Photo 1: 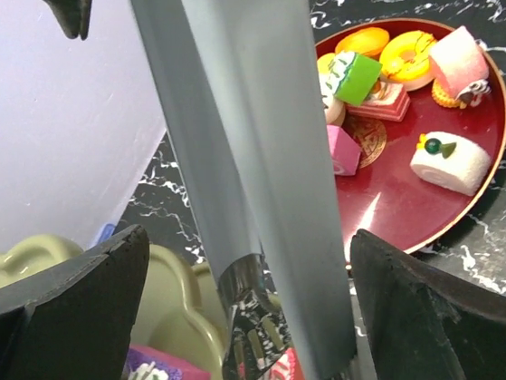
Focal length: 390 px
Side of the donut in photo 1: right.
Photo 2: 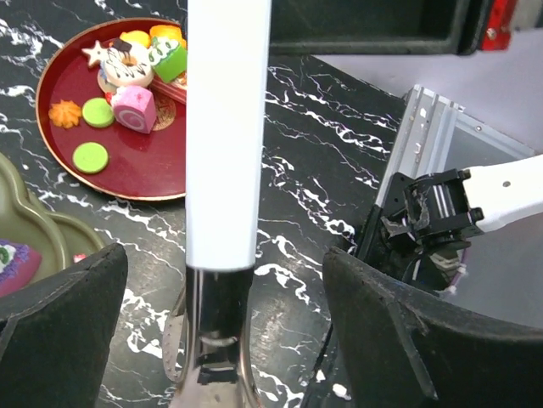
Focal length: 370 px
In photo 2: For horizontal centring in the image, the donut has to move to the right.
